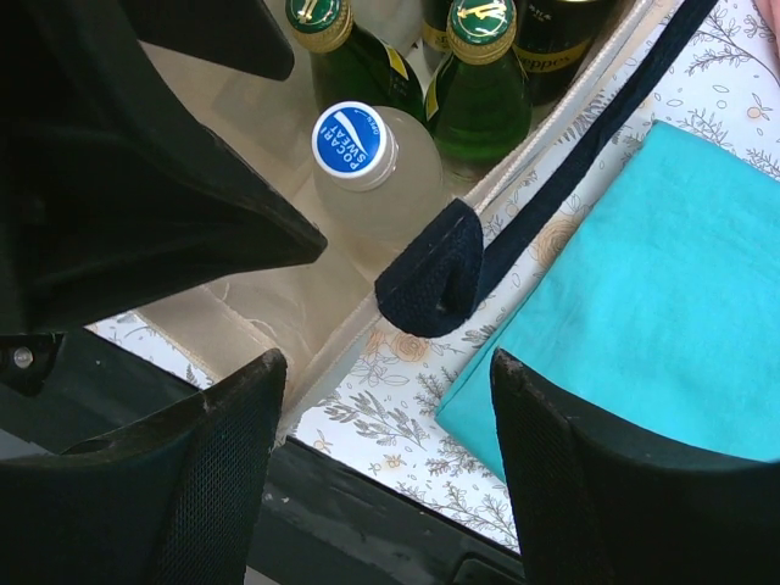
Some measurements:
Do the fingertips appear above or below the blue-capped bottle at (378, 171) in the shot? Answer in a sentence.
In the shot, the fingertips are below the blue-capped bottle at (378, 171).
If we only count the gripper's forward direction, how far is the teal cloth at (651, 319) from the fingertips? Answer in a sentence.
Counting only the direction the gripper points, the teal cloth is ahead of the jaw tips by 12.1 centimetres.
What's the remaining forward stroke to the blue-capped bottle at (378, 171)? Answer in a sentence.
The approach depth from the fingertips to the blue-capped bottle at (378, 171) is about 7.4 centimetres.
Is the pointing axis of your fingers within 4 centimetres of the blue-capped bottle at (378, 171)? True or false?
True.
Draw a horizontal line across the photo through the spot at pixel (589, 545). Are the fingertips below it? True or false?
False.
